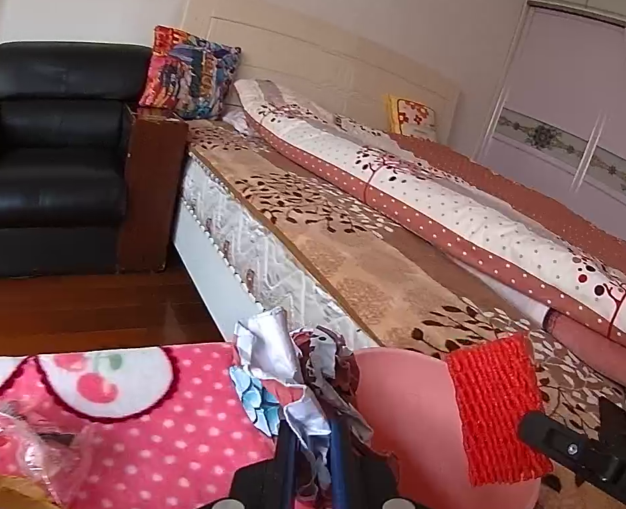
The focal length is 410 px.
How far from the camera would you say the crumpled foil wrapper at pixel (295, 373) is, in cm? 12.6 cm
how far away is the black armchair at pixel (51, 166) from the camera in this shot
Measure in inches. 44.6 in
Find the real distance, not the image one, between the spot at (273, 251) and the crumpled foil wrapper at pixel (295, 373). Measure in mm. 690 mm
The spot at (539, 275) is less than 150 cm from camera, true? Yes
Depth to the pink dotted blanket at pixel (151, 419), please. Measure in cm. 27.7 cm
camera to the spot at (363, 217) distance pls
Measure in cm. 86.9 cm
